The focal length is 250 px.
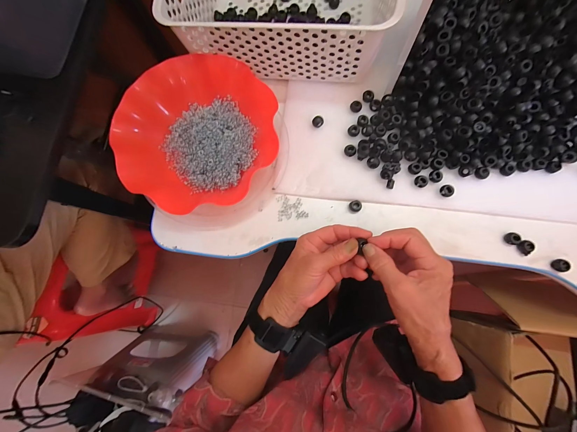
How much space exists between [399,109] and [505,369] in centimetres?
41.2

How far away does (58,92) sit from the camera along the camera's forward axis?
327mm

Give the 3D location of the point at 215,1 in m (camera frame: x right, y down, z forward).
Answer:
(-0.129, -0.378, 0.440)

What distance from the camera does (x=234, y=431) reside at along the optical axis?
234 mm

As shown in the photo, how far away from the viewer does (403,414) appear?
13.97 inches

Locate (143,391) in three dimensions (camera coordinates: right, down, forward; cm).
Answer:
(-38.1, 46.1, 65.2)

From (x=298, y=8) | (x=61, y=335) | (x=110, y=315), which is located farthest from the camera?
(x=110, y=315)

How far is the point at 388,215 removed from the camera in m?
0.367

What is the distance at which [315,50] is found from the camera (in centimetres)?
33.2

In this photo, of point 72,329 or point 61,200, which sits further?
point 72,329

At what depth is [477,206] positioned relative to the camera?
0.362 m

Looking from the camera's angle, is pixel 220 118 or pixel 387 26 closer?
pixel 387 26

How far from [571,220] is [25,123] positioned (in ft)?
2.418

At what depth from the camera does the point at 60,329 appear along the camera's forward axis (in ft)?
2.187

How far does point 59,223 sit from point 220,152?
0.425 meters

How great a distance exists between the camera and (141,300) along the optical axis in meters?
0.912

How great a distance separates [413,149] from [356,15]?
10.09 inches

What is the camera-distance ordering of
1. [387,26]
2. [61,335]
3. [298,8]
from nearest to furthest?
1. [387,26]
2. [298,8]
3. [61,335]

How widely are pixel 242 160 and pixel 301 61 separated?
16.5 cm

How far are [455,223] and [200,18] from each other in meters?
0.518

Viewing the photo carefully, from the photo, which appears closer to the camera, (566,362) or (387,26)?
(387,26)

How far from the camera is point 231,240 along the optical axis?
38.0 centimetres

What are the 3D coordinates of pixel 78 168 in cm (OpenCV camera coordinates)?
(-44.5, -10.0, 52.8)
